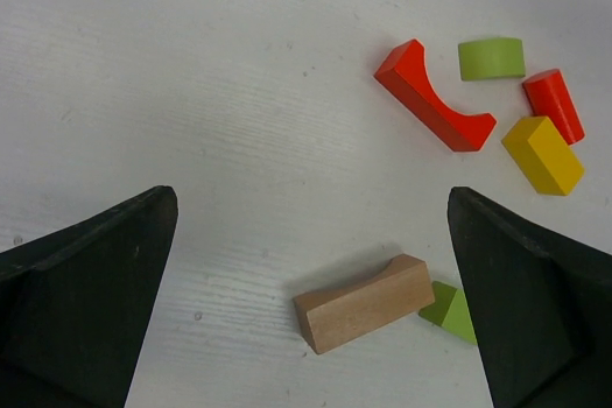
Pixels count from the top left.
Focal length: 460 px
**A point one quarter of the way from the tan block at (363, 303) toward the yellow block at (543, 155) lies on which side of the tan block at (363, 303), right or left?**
right

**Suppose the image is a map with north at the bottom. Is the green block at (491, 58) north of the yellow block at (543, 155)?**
no

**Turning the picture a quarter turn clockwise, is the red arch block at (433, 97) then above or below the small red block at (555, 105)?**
above

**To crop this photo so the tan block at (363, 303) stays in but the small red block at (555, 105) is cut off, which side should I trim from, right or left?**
right

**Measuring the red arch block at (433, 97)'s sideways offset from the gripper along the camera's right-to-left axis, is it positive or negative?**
negative

